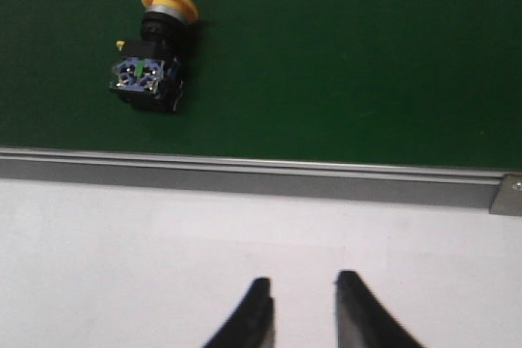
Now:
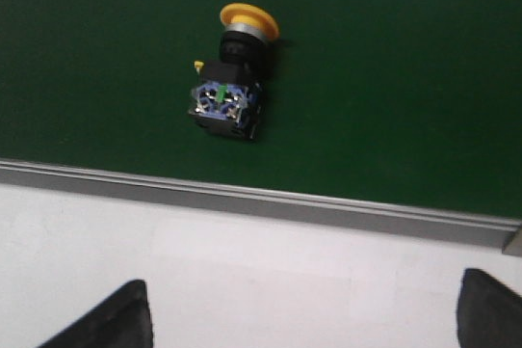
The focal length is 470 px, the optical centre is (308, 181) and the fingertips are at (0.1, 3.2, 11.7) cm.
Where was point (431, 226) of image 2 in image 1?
[419, 188]
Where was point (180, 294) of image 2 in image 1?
[181, 272]
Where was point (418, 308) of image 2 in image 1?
[411, 270]
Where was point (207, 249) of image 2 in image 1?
[204, 227]
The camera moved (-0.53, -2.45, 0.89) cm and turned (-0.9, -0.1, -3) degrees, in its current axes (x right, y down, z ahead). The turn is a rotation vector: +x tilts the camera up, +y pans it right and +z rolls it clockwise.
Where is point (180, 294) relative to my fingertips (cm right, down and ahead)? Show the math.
Same point in image 1: (181, 272)
Lens distortion: small
Without the rotation = (181, 272) rotated by (0.9, 0.1, 3) degrees = (178, 258)
Parallax in y = 258 − 294 = -36 px
Pixels from centre = 258 − 181 = 77 px
Depth = (focal length × move down − pixels from centre × move ahead) ÷ parallax = (470 × (-2.45) − 77 × 0.89) ÷ (-36) = (-1151.5 − 68.53) ÷ (-36) = -1220.03 ÷ (-36) = 33.9 cm
Right of the camera = (x − centre x) × depth ÷ focal length = (180 − 308) × 33.9 ÷ 470 = -9.2 cm
Down from the camera = (y − centre y) × depth ÷ focal length = (294 − 181) × 33.9 ÷ 470 = 8.2 cm
From the fingertips = (right, down, depth) − fingertips = (-9.2, 8.2, 33.9) − (0.1, 3.2, 11.7) = (-9.3, 5.0, 22.2) cm
Between the fingers? no
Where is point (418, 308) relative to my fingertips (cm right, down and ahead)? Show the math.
Same point in image 1: (411, 270)
Lens distortion: small
Without the rotation = (411, 270) rotated by (0.9, 0.1, 3) degrees = (407, 268)
Parallax in y = 268 − 308 = -40 px
Pixels from centre = 268 − 181 = 87 px
Depth = (focal length × move down − pixels from centre × move ahead) ÷ parallax = (470 × (-2.45) − 87 × 0.89) ÷ (-40) = (-1151.5 − 77.43) ÷ (-40) = -1228.93 ÷ (-40) = 30.7 cm
Right of the camera = (x − centre x) × depth ÷ focal length = (418 − 308) × 30.7 ÷ 470 = 7.2 cm
Down from the camera = (y − centre y) × depth ÷ focal length = (308 − 181) × 30.7 ÷ 470 = 8.3 cm
From the fingertips = (right, down, depth) − fingertips = (7.2, 8.3, 30.7) − (0.1, 3.2, 11.7) = (7.1, 5.1, 19.0) cm
Between the fingers? no
